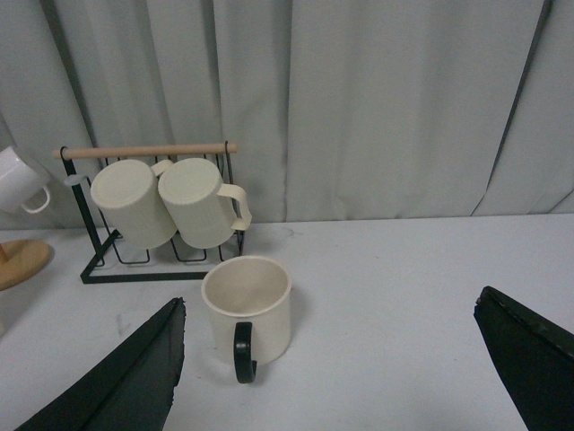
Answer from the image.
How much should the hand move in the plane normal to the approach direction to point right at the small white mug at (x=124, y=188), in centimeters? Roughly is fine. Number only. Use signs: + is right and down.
[-20, 11]
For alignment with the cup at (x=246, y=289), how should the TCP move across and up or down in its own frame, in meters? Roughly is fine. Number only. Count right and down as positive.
[-0.06, 0.22]
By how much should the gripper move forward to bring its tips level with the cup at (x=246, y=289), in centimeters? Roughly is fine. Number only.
26
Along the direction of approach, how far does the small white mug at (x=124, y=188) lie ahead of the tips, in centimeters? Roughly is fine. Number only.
30
